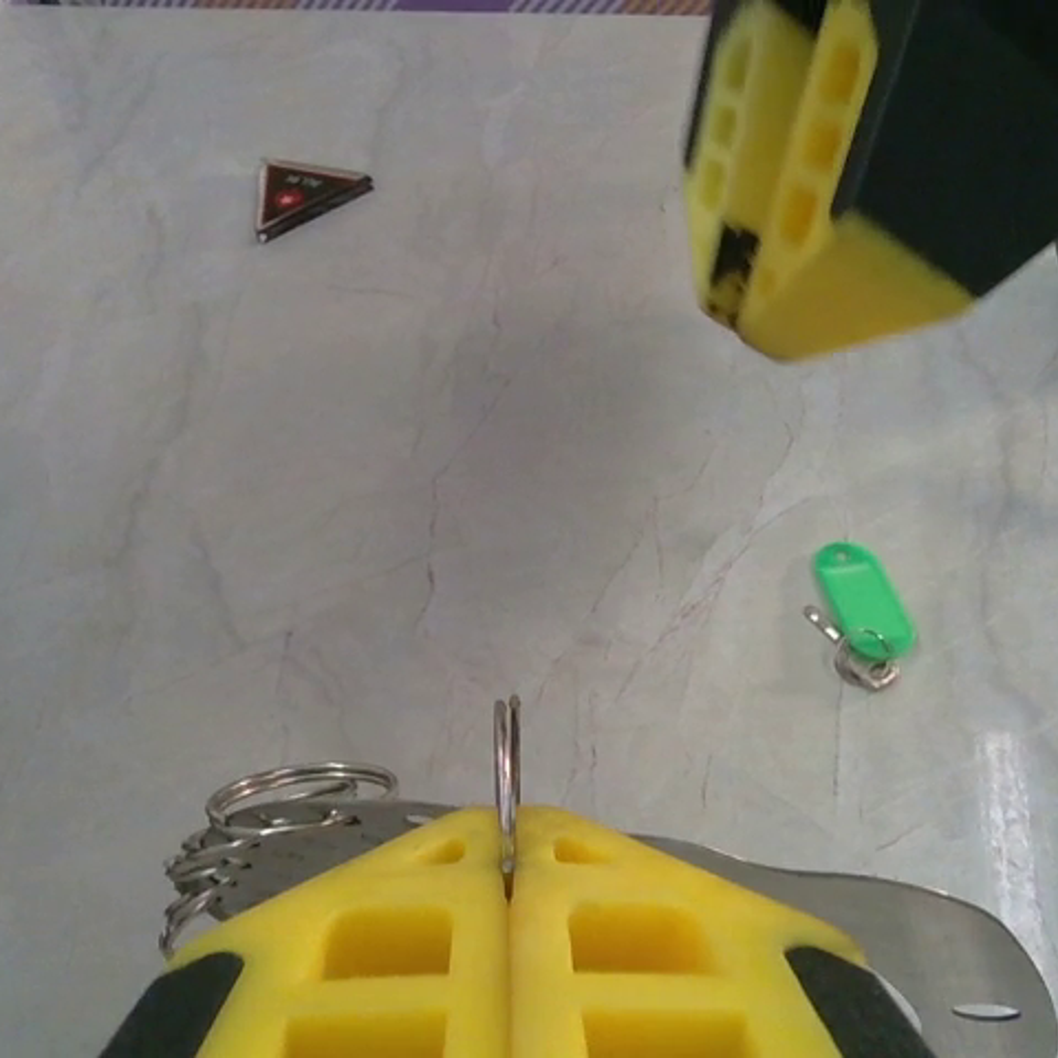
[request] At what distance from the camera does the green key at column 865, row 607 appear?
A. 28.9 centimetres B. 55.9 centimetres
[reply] A. 28.9 centimetres
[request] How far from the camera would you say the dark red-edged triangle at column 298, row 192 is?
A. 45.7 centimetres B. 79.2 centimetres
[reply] A. 45.7 centimetres
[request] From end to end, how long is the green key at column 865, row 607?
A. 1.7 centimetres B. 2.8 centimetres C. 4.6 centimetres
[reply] C. 4.6 centimetres
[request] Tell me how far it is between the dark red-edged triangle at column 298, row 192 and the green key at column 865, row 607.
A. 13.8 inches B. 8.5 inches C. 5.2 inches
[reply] A. 13.8 inches
